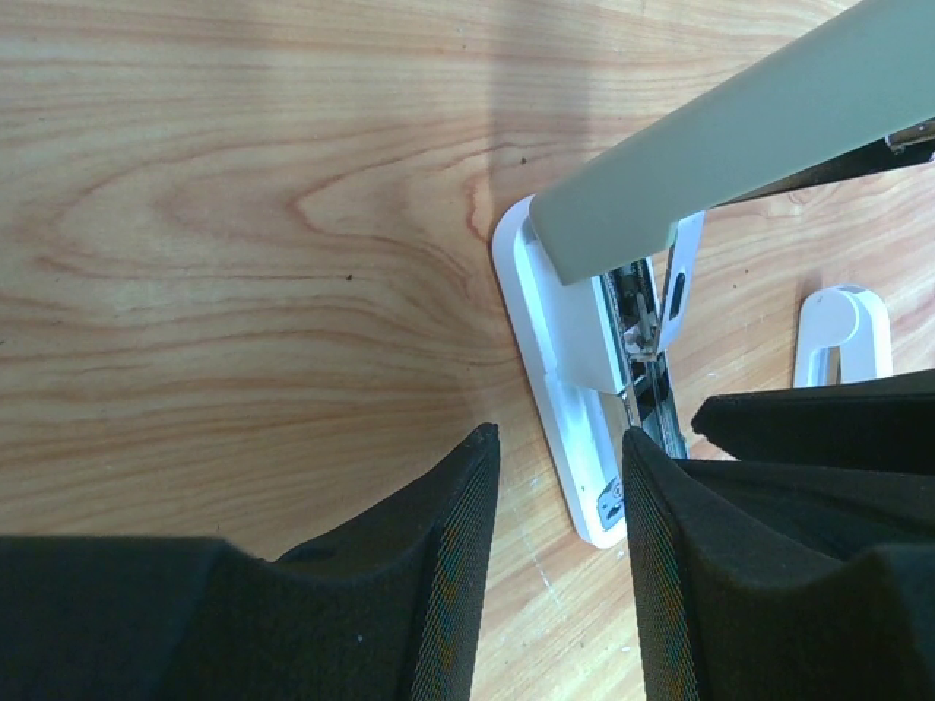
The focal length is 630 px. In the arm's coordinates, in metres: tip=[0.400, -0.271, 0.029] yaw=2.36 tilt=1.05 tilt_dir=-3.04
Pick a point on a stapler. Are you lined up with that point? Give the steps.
Stapler: at (921, 76)
Going straight down, the gripper lands at: (504, 421)
Error right in the picture ≈ -0.018 m (measured in the arm's xy plane; from this camera angle, the point appears right of the landing spot)
Error up in the picture ≈ 0.064 m
Picture right, in the arm's axes = (cos(yaw), sin(yaw)) = (cos(2.36), sin(2.36)) = (-0.710, 0.704)
Picture up, in the arm's axes = (-sin(yaw), cos(yaw)) = (-0.704, -0.710)
Move = error right * picture right + error up * picture up = -0.018 * (-0.710, 0.704) + 0.064 * (-0.704, -0.710) = (-0.032, -0.058) m
Goal = tip + move = (0.400, -0.271) + (-0.032, -0.058) = (0.368, -0.329) m
Length of the move = sqrt((-0.032)^2 + (-0.058)^2) = 0.066 m
Lined up (within 0.02 m)? 0.066 >= 0.02, so no
